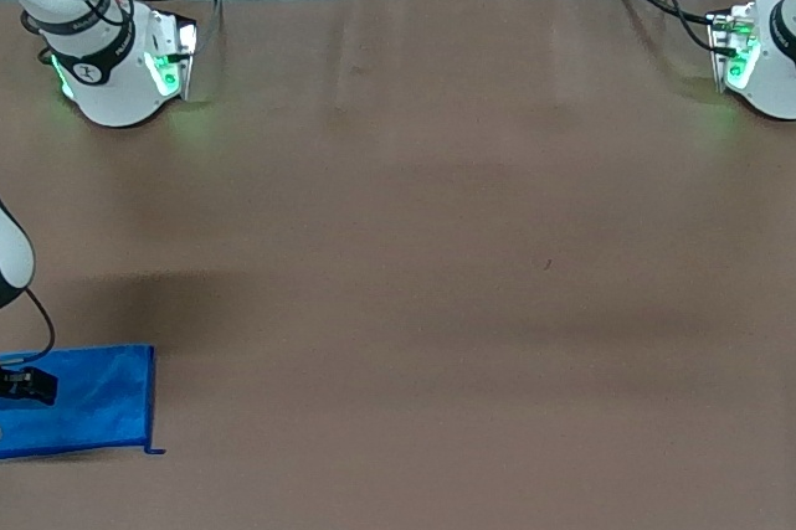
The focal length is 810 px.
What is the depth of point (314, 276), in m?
1.20
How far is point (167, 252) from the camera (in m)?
1.23
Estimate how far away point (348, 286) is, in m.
1.19
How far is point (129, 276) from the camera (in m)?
1.21
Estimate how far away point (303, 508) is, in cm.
108.3
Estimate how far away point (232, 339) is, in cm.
118.0
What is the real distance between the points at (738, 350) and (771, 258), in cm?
16.4
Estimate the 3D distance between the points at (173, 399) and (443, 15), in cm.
77.1
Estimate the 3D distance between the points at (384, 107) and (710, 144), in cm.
52.0
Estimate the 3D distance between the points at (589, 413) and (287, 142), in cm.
63.8
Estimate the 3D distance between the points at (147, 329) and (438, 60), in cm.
63.7
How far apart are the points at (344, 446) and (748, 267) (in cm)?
64.5
